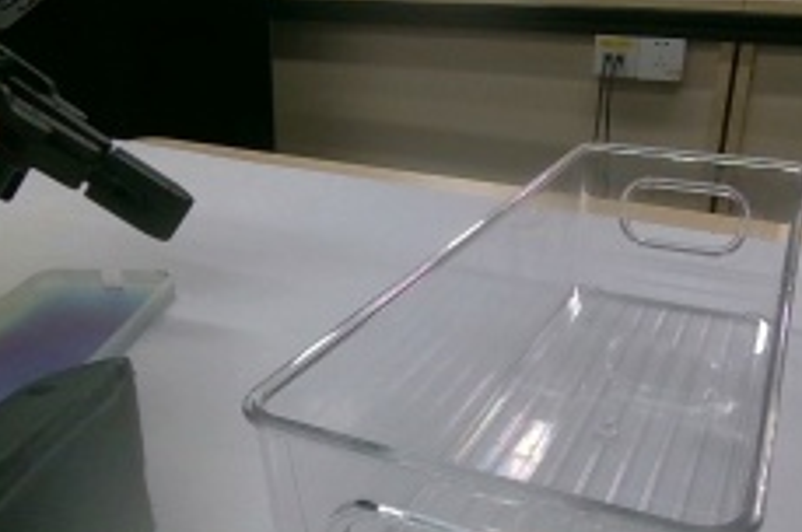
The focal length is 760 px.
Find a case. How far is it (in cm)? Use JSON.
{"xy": [8, 348], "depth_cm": 33.0}
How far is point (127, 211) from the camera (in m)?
0.326
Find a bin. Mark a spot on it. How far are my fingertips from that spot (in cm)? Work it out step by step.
Where the fingertips would meet: at (503, 389), depth ≈ 11.2 cm
Bin: at (544, 421), depth ≈ 28.1 cm
Forward = object depth - fingertip depth = 28.1 - 11.2 = 16.9 cm
Right of the fingertips ≈ 2.9 cm
Down from the fingertips ≈ 2.4 cm
Straight-line distance = √(forward² + right² + down²) = √(16.9² + 2.9² + 2.4²) = 17.3 cm
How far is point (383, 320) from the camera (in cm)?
19.7
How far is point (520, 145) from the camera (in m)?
1.634
